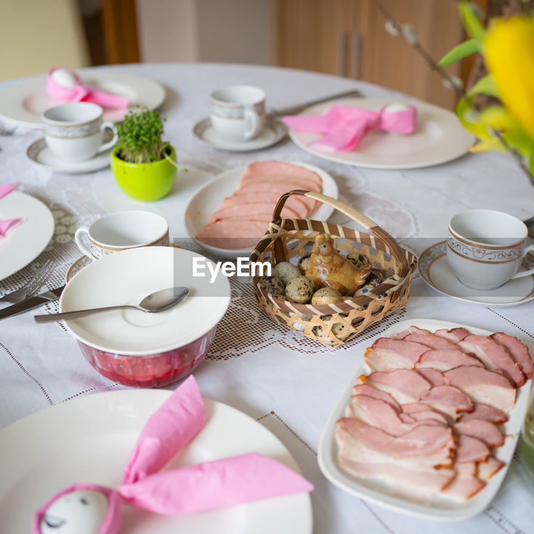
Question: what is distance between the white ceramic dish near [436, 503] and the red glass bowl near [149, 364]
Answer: The Euclidean distance from the white ceramic dish near [436, 503] to the red glass bowl near [149, 364] measures 261 millimeters.

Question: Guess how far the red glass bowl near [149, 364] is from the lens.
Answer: The distance between the lens and the red glass bowl near [149, 364] is 709 millimeters.

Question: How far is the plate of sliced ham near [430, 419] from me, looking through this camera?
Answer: The z-distance from the camera to the plate of sliced ham near [430, 419] is 661 millimeters.

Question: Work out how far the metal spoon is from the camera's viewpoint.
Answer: In this image, the depth of the metal spoon is roughly 751 millimeters.

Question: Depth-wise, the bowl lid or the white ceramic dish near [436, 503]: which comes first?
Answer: Of the bowl lid and the white ceramic dish near [436, 503], the camera is closer to the white ceramic dish.

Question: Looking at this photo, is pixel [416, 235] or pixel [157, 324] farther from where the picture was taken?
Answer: Of pixel [416, 235] and pixel [157, 324], the more distant from the viewpoint is pixel [416, 235].

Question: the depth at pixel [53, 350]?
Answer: In camera coordinates, pixel [53, 350] has a depth of 790 millimeters.

